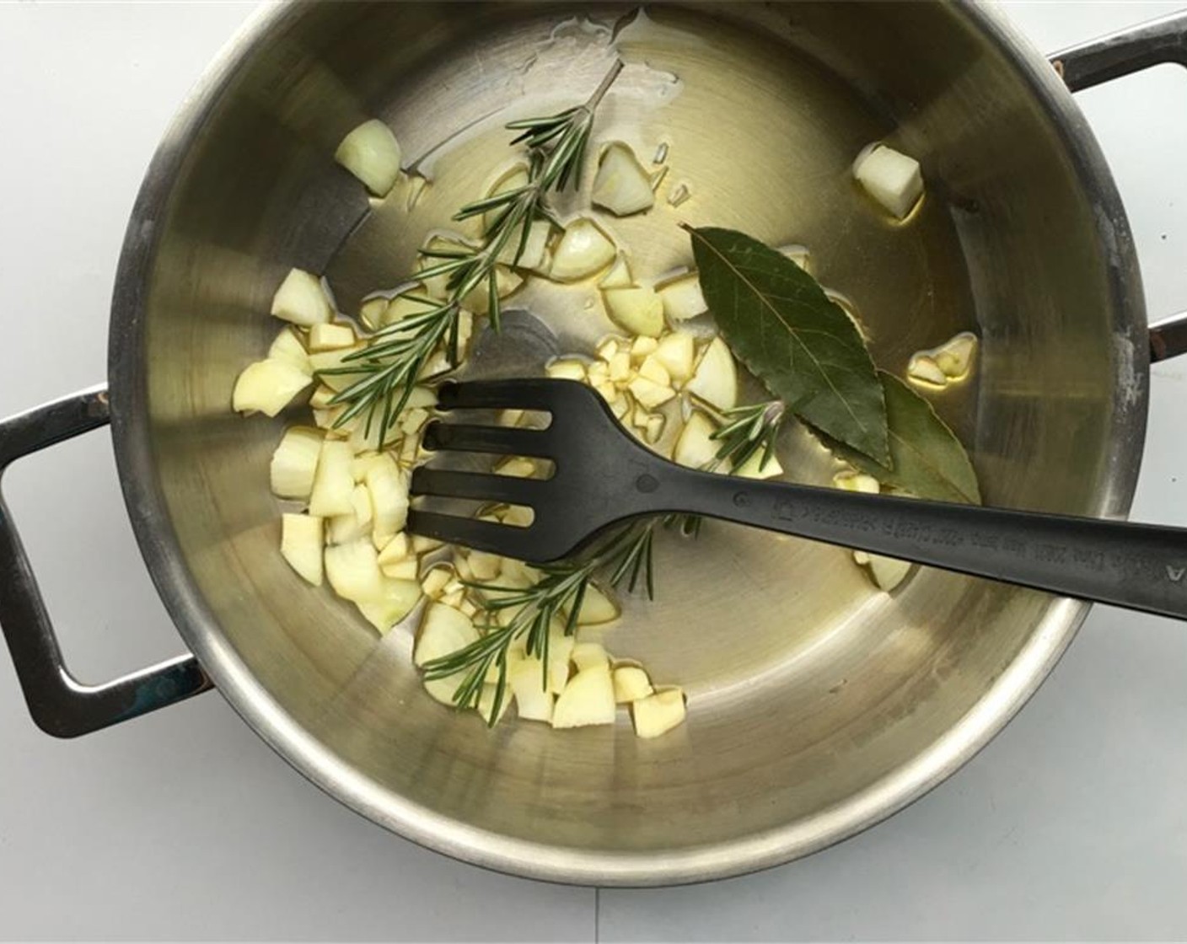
Q: Estimate the physical length of the chopped onion piece @ [443, 642] from the picture. Roughly is fine.
A: 3 centimetres
Q: To pick up the bay leaf @ [792, 339], how wide is it across? Roughly is fine.
A: 3 centimetres
Q: longest dimension the diced white onion @ [267, 387]
Roughly is fine.
A: 2 centimetres
Q: Need to know how long the bay leaf @ [792, 339] is before moving on. Roughly is fine.
A: 8 centimetres
Q: Give me the direct distance from the rosemary sprig @ [467, 267] to the chopped onion piece @ [443, 642]. Roughly is fine.
A: 10 centimetres
